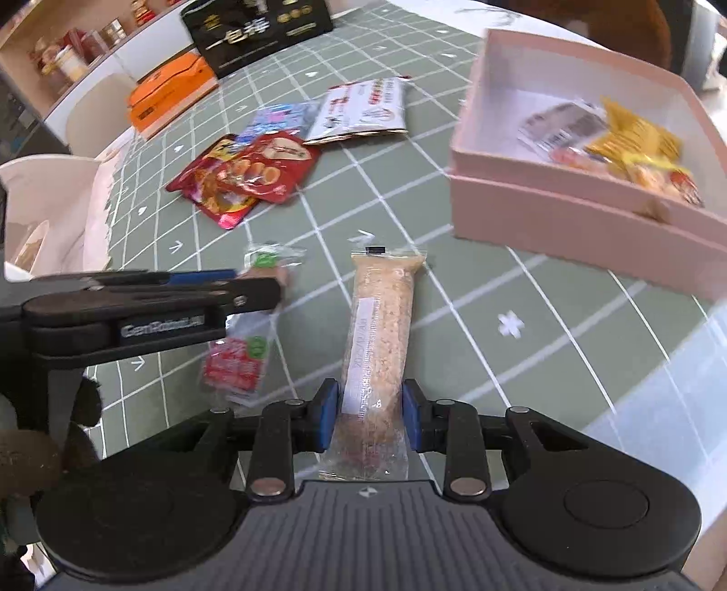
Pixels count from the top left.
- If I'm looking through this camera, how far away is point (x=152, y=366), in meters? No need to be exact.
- Point (x=152, y=366) sits about 0.22 meters away.
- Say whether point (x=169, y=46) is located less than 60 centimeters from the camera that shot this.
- no
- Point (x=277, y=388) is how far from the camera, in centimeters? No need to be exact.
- Close to 19 centimeters.
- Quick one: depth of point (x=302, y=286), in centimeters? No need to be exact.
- Maybe 22 centimeters.
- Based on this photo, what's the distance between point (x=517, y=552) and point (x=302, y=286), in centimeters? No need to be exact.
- Roughly 20 centimeters.
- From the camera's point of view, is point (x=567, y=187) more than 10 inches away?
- no
